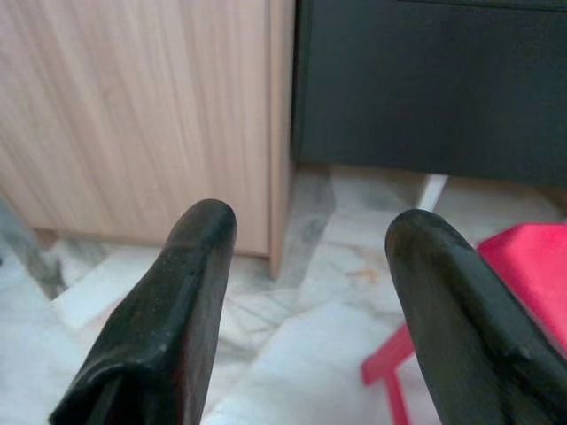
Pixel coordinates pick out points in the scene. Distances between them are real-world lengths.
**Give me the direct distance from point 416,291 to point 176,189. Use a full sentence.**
As the crow flies, point 416,291 to point 176,189 is 63.6cm.

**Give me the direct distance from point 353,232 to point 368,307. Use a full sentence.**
As the crow flies, point 353,232 to point 368,307 is 22.6cm.

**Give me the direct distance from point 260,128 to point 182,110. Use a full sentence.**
As the crow flies, point 260,128 to point 182,110 is 12.4cm.

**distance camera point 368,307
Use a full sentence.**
In this image, the depth of point 368,307 is roughly 80.0cm.

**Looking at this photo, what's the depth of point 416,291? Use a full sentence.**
Point 416,291 has a depth from the camera of 8.8cm.

